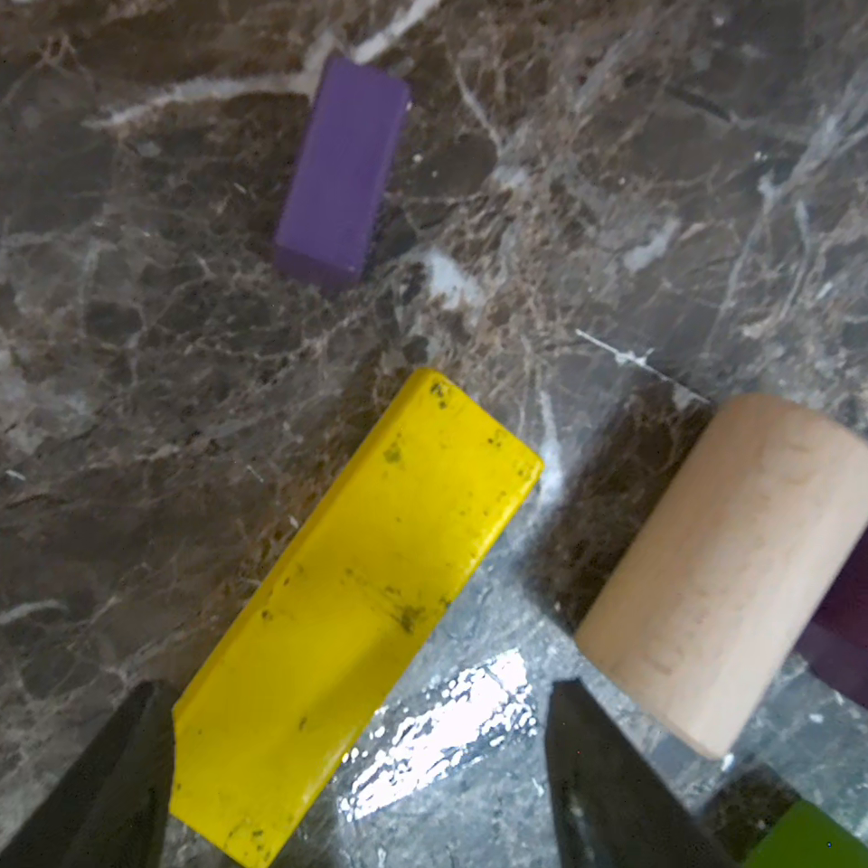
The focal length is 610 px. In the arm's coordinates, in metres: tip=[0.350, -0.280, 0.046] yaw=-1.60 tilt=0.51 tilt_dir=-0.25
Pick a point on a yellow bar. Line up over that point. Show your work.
Yellow bar: at (355, 616)
Going straight down, the gripper lands at: (348, 659)
Offset right in the image ~ 0.001 m
Offset up in the image ~ 0.007 m
Image right, in the arm's axes = (cos(yaw), sin(yaw)) = (cos(-1.60), sin(-1.60)) = (-0.029, -1.000)
Image up, in the arm's axes = (-sin(yaw), cos(yaw)) = (1.000, -0.029)
Move = offset right * image right + offset up * image up = 0.001 * (-0.029, -1.000) + 0.007 * (1.000, -0.029) = (0.007, -0.001) m
Goal = tip + move = (0.350, -0.280) + (0.007, -0.001) = (0.357, -0.281) m
Distance to move = sqrt(0.007**2 + (-0.001)**2) = 0.007 m
Lined up before moving (within 0.02 m)? 0.007 < 0.02, so yes
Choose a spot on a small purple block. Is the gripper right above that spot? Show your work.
Small purple block: at (337, 173)
Going straight down, the gripper lands at: (348, 659)
Offset right in the image ~ -0.003 m
Offset up in the image ~ 0.079 m
Image right, in the arm's axes = (cos(yaw), sin(yaw)) = (cos(-1.60), sin(-1.60)) = (-0.029, -1.000)
Image up, in the arm's axes = (-sin(yaw), cos(yaw)) = (1.000, -0.029)
Move = offset right * image right + offset up * image up = -0.003 * (-0.029, -1.000) + 0.079 * (1.000, -0.029) = (0.079, 0.001) m
Goal = tip + move = (0.350, -0.280) + (0.079, 0.001) = (0.429, -0.279) m
Distance to move = sqrt(0.079**2 + 0.001**2) = 0.079 m
Lined up (within 0.02 m)? 0.079 >= 0.02, so no
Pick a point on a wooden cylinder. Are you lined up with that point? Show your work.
Wooden cylinder: at (728, 572)
Going straight down, the gripper lands at: (348, 659)
Offset right in the image ~ 0.067 m
Offset up in the image ~ 0.016 m
Image right, in the arm's axes = (cos(yaw), sin(yaw)) = (cos(-1.60), sin(-1.60)) = (-0.029, -1.000)
Image up, in the arm's axes = (-sin(yaw), cos(yaw)) = (1.000, -0.029)
Move = offset right * image right + offset up * image up = 0.067 * (-0.029, -1.000) + 0.016 * (1.000, -0.029) = (0.014, -0.067) m
Goal = tip + move = (0.350, -0.280) + (0.014, -0.067) = (0.364, -0.347) m
Distance to move = sqrt(0.014**2 + (-0.067)**2) = 0.068 m
Lined up (within 0.02 m)? 0.068 >= 0.02, so no
